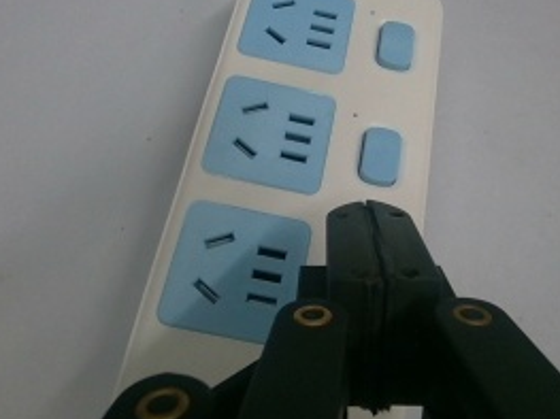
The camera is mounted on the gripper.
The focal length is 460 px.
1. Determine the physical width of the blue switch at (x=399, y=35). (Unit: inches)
Approximately 0.4in
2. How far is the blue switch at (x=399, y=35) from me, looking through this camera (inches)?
Approximately 6.1in
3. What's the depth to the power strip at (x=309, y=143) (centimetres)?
Approximately 13.9cm
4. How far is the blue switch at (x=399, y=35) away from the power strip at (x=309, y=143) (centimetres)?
Approximately 5.1cm
